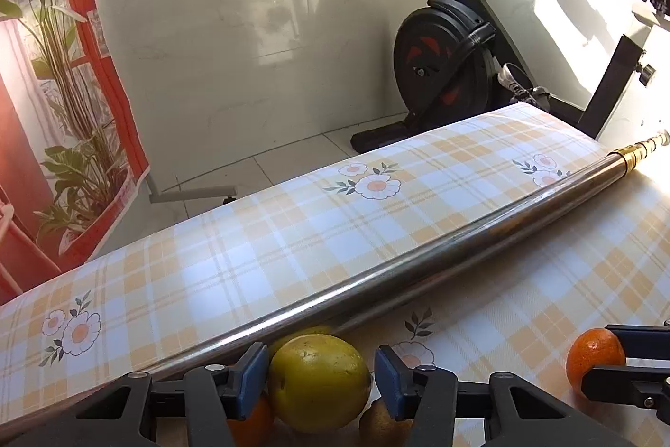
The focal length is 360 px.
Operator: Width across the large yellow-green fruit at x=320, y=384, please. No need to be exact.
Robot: 4 cm
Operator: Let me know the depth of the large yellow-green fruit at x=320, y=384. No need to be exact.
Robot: 13 cm
